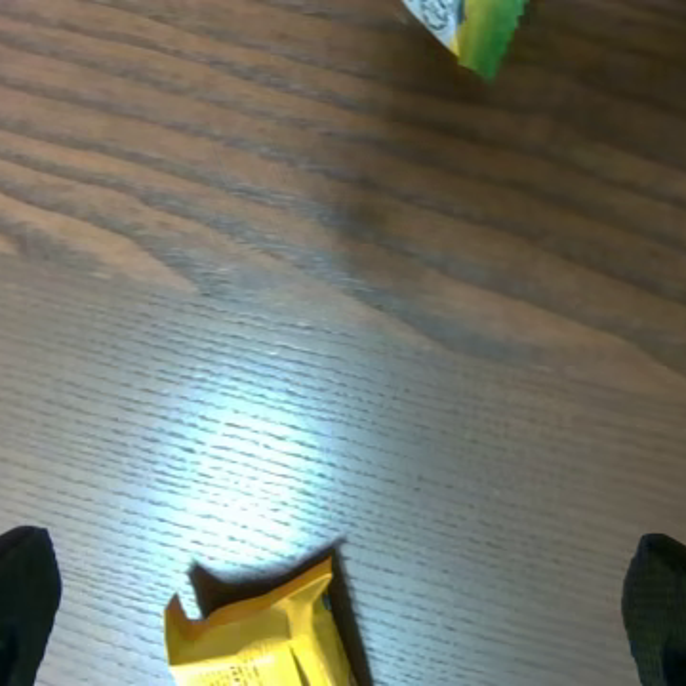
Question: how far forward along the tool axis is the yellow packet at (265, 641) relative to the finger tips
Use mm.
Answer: around 56 millimeters

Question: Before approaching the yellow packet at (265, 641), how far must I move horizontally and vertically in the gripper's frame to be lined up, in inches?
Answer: left: 0.8 inches, then down: 3.5 inches

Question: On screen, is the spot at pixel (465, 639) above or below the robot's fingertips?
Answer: below

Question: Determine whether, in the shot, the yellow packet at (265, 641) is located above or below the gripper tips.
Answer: below

